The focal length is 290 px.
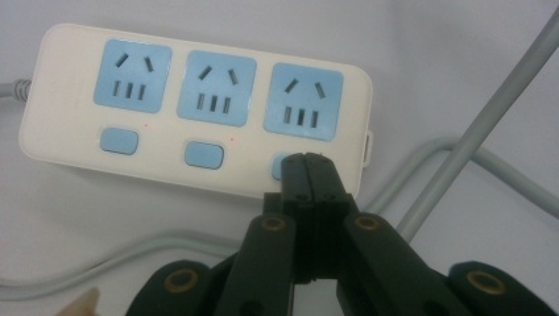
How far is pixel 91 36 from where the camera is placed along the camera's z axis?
0.141 m

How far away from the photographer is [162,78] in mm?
138

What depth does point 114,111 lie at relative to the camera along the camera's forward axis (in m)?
0.137

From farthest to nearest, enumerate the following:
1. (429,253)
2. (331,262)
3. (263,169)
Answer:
(429,253) > (263,169) > (331,262)

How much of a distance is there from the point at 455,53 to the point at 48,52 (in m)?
0.219

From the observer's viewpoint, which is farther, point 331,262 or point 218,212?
point 218,212

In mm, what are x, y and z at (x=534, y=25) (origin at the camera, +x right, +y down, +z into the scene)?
(150, -78, 167)

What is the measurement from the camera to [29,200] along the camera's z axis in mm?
163

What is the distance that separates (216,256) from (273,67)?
104 mm

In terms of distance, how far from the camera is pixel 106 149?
0.136 metres

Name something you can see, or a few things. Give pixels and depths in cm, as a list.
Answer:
- power strip [191,104]: 13.6 cm

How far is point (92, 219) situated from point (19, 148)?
6.1 cm

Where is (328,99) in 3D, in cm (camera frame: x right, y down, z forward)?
(2.4, -2.8, 13.6)

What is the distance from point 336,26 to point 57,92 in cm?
15.2

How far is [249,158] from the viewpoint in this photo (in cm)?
13.4

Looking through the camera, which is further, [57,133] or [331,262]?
[57,133]

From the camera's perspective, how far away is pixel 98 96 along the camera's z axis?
13.8cm

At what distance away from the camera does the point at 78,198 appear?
16.3 centimetres
